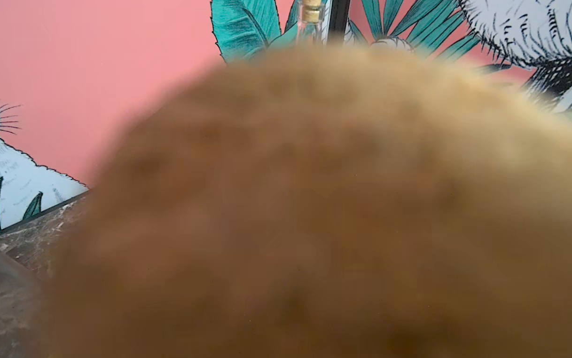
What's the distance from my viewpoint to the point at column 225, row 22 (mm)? 576 mm
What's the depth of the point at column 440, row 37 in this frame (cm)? 62.0 cm
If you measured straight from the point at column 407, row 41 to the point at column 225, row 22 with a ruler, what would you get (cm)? 36.9 cm
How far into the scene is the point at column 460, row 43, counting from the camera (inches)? 23.5 in
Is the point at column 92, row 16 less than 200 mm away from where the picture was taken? no
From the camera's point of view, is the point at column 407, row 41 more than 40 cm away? yes
